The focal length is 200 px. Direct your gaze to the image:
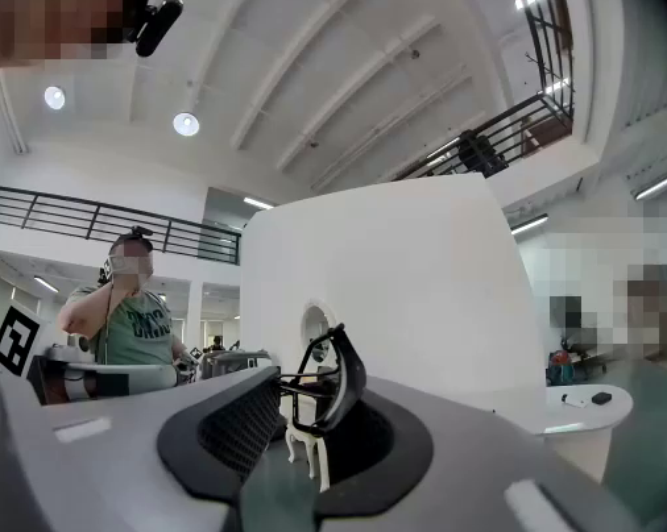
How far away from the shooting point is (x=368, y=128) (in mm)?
4780

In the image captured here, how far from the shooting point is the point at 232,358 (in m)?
1.835

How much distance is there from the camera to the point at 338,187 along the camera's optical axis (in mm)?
6461

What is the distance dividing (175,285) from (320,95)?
5.353 m

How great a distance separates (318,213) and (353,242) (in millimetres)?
684

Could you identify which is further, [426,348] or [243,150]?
[243,150]

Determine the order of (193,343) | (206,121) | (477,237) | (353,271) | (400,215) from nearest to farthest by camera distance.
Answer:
(477,237) → (400,215) → (353,271) → (193,343) → (206,121)

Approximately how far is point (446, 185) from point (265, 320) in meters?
2.639

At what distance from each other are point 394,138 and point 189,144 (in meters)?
5.553

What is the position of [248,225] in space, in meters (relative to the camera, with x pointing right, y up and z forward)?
(-1.769, 0.868, 3.899)

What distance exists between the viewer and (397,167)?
586.0cm

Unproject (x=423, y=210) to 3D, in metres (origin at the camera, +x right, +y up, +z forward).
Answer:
(0.653, 0.402, 1.381)

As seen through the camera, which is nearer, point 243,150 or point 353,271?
point 353,271

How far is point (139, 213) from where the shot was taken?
280.7cm

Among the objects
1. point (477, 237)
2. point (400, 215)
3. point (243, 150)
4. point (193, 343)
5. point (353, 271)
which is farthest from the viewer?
point (243, 150)

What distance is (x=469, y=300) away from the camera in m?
1.077

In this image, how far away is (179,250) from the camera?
3206 millimetres

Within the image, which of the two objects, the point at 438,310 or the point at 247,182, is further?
the point at 247,182

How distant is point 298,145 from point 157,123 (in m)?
3.785

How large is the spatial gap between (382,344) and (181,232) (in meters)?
4.174

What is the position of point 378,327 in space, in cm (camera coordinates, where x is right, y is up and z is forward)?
(35.1, -46.0, 147.0)

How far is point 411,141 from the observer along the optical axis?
508.0 centimetres

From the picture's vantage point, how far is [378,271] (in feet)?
5.141
